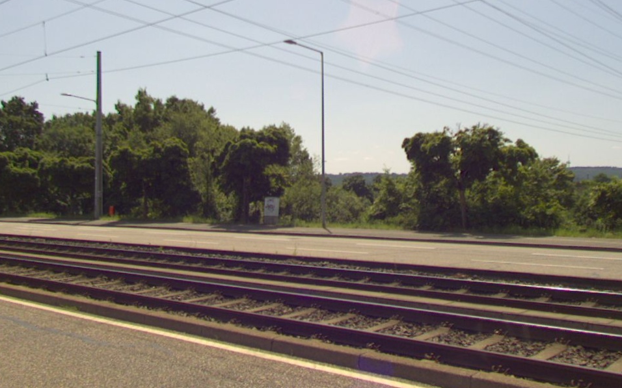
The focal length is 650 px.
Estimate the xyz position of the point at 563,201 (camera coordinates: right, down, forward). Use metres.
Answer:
(12.04, 0.33, 31.27)

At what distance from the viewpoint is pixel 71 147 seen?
2832 inches

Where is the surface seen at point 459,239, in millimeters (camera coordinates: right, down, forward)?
(5447, 1611, 23954)

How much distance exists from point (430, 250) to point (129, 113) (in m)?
53.5

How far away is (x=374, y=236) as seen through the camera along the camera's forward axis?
26.3 metres

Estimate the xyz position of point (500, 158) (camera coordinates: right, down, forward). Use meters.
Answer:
(7.72, -1.43, 26.68)

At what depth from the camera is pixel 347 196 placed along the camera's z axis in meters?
45.7

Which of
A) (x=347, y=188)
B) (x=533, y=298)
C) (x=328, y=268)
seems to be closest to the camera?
(x=533, y=298)

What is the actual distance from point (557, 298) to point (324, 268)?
4480mm

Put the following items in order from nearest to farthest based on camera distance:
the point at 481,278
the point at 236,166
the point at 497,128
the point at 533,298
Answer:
the point at 533,298, the point at 481,278, the point at 497,128, the point at 236,166

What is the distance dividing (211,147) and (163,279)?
1101 inches

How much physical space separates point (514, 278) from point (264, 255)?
24.7 feet

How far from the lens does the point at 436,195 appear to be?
29843 millimetres

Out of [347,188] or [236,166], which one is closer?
[236,166]

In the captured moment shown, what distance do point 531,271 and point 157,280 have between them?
717 centimetres

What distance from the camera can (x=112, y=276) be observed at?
1213 cm

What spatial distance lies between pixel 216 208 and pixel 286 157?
975 cm

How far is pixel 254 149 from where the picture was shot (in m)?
32.4

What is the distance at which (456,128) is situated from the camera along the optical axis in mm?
26435

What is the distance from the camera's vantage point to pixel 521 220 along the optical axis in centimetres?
2623

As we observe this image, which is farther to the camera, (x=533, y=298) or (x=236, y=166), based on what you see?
(x=236, y=166)

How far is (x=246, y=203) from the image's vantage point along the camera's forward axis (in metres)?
35.5
